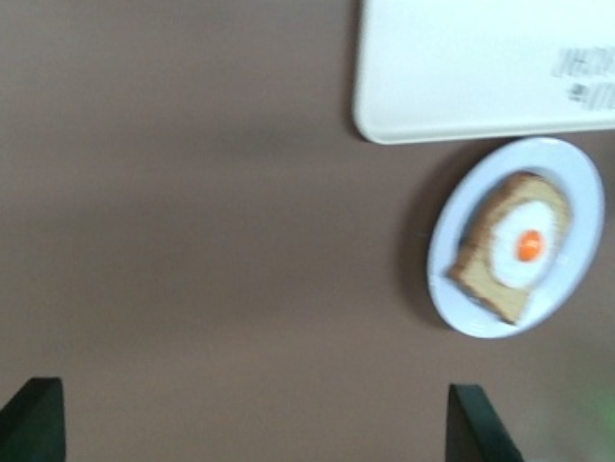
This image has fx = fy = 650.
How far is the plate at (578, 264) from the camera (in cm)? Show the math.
Physical size ≈ 21.9 cm
Edge pixels: (467, 335), (564, 141)
Size in pixels = √((564 − 467)² + (335 − 141)²) = 217 px
Depth = focal length × physical size ÷ size in pixels = 650 × 21.9 ÷ 217 = 65.6 cm
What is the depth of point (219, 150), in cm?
53.1
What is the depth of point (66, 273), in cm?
50.8
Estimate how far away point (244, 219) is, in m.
0.559
